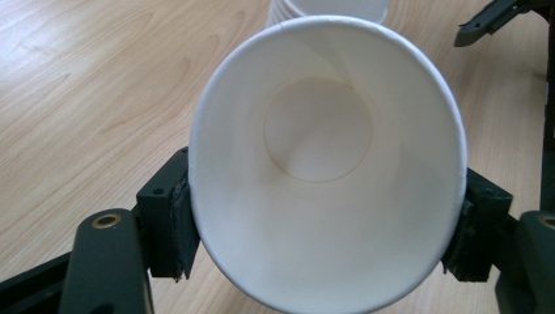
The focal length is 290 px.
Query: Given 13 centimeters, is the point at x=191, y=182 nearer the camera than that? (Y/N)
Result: Y
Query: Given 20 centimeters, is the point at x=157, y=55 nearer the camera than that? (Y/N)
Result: N
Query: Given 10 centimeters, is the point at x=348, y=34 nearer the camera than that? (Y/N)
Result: Y
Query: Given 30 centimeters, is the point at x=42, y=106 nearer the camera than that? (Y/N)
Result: Y
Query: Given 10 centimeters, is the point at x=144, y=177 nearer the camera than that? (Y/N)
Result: N
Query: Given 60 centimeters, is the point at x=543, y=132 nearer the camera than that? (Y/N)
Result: Y
